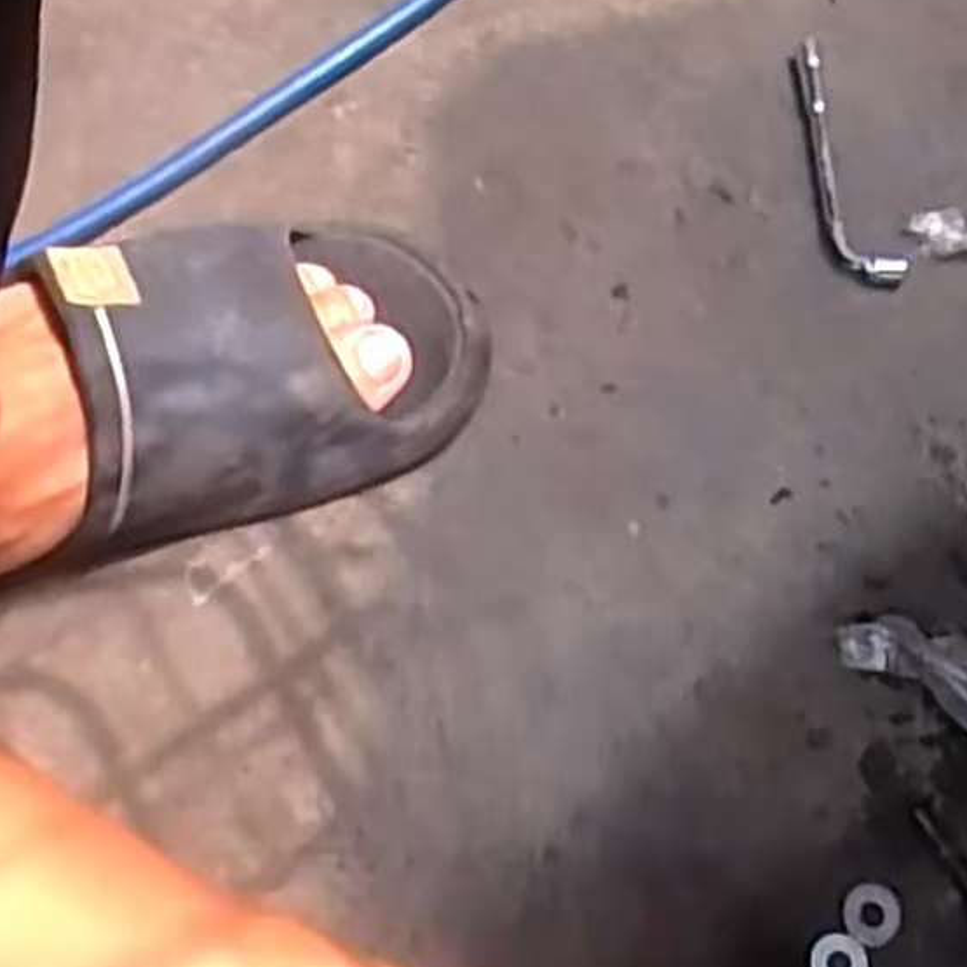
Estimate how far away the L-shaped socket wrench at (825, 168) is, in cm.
55.7
